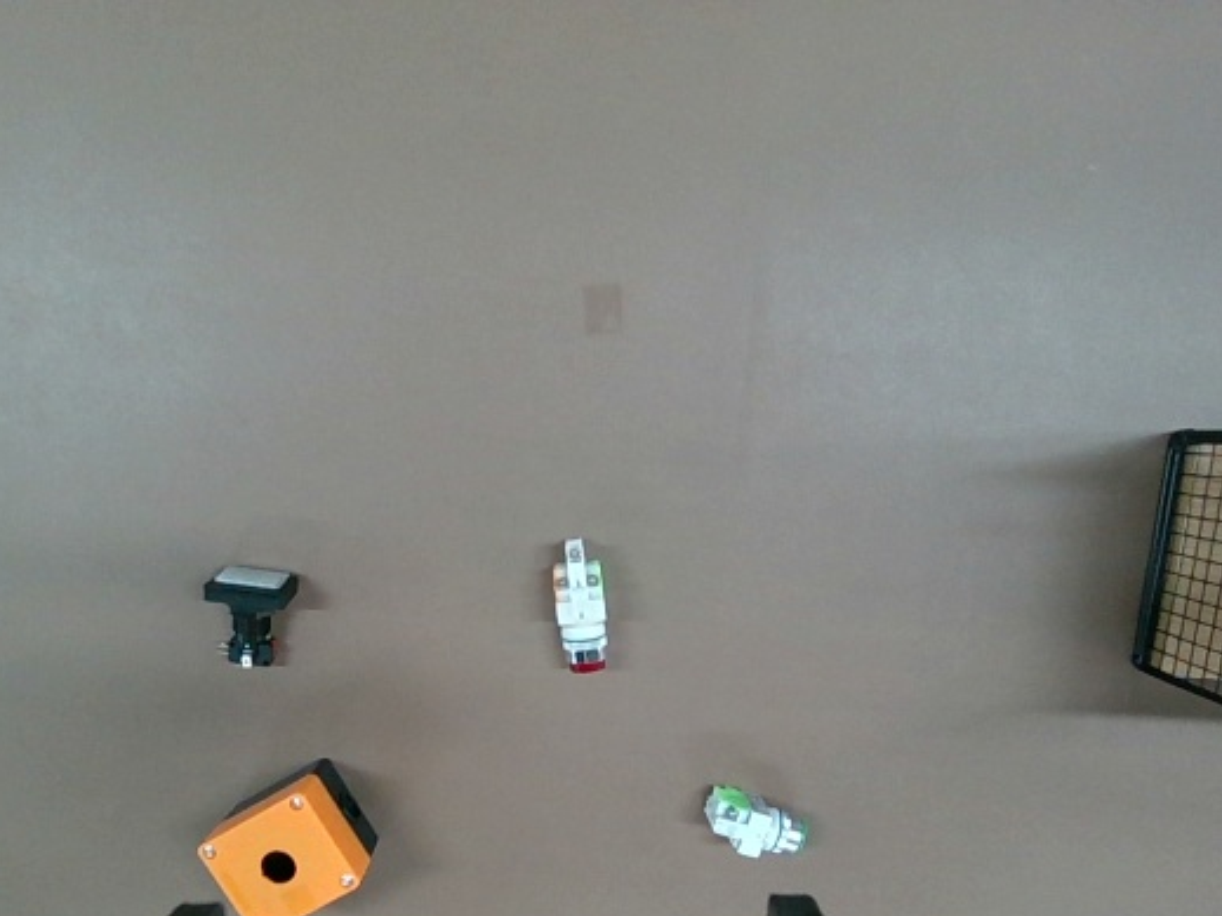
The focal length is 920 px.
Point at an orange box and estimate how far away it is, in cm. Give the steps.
Pixel: (295, 848)
Opposite edges: (223, 888), (359, 813)
Size in pixels = sqrt((359 - 223)^2 + (888 - 813)^2) = 155 px
Real size: about 9.2 cm
Distance = focal length * real size / size in pixels = 920 * 9.2 / 155 = 54.6 cm
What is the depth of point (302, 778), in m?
0.574
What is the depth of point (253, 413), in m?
0.575
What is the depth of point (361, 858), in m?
0.576
